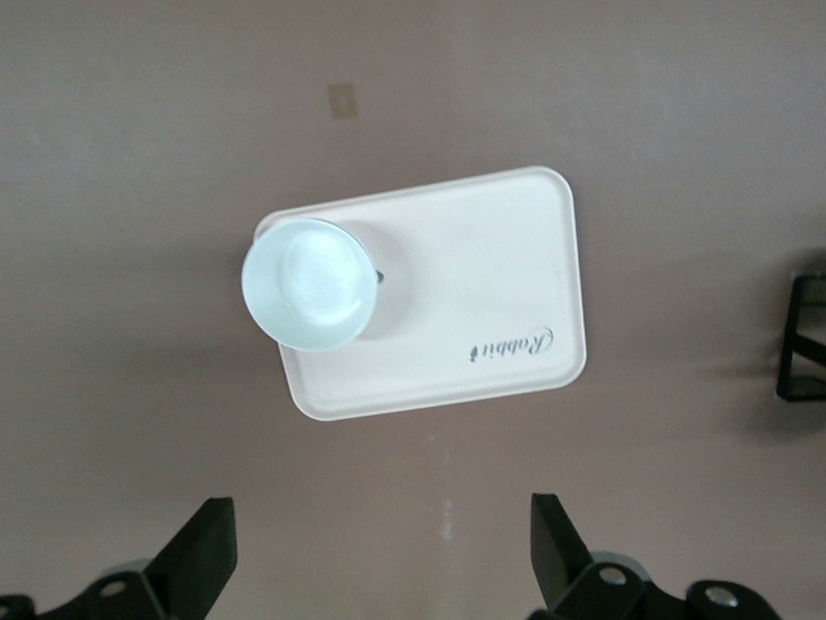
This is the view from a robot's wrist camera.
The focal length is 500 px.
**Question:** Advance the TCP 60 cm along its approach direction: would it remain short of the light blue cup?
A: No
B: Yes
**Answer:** A: No

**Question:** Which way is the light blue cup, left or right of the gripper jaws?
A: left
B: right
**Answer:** A: left

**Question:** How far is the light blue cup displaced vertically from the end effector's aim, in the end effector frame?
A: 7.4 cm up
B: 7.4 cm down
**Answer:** A: 7.4 cm up

